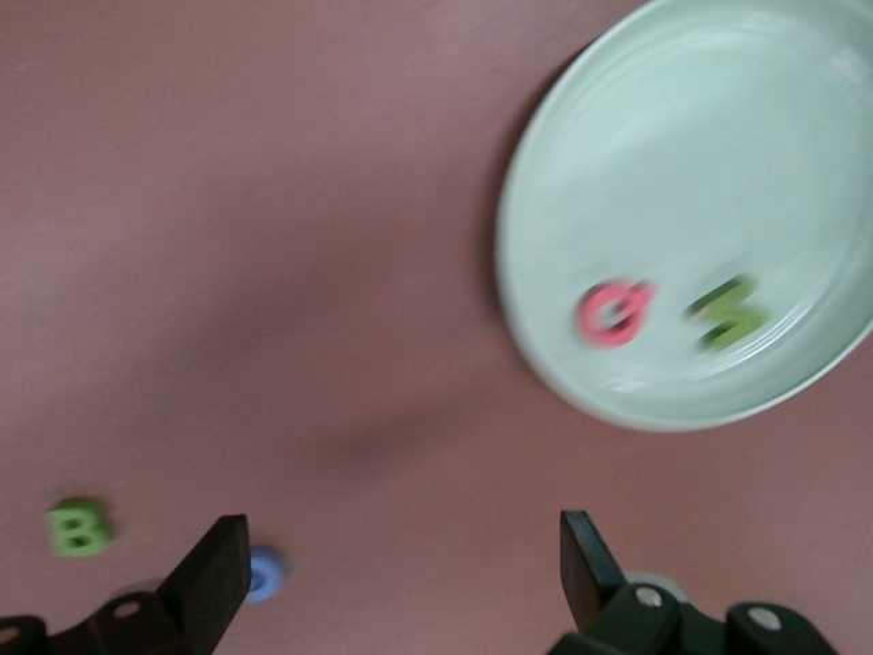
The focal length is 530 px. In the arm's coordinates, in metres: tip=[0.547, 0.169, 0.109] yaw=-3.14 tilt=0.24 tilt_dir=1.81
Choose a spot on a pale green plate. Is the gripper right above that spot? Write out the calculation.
Pale green plate: at (654, 164)
Going straight down, the gripper lands at: (403, 371)
Offset right in the image ≈ 0.118 m
Offset up in the image ≈ 0.100 m
Image right, in the arm's axes = (cos(yaw), sin(yaw)) = (cos(-3.14), sin(-3.14)) = (-1.000, -0.002)
Image up, in the arm's axes = (-sin(yaw), cos(yaw)) = (0.002, -1.000)
Move = offset right × image right + offset up × image up = 0.118 × (-1.000, -0.002) + 0.100 × (0.002, -1.000) = (-0.118, -0.100) m
New position = tip + move = (0.547, 0.169) + (-0.118, -0.100) = (0.429, 0.069) m
Distance to move = √((-0.118)² + (-0.100)²) = 0.155 m
Lined up (within 0.02 m)? 0.155 ≥ 0.02, so no
